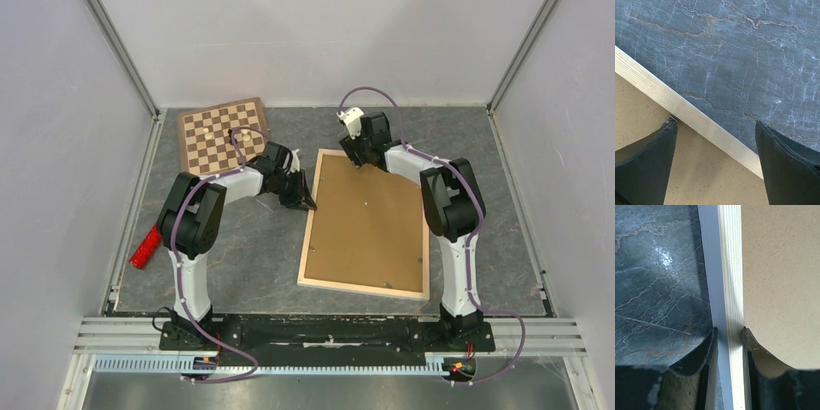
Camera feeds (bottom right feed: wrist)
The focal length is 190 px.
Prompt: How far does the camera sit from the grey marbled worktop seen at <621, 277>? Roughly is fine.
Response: 10 cm

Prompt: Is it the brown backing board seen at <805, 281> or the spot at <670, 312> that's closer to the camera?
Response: the spot at <670, 312>

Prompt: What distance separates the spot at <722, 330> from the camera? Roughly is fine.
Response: 14 cm

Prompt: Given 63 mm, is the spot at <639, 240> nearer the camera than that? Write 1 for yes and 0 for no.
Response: 0

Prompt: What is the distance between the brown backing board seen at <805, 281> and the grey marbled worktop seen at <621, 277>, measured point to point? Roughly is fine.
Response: 17 cm

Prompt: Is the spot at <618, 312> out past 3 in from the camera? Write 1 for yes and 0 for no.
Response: 1

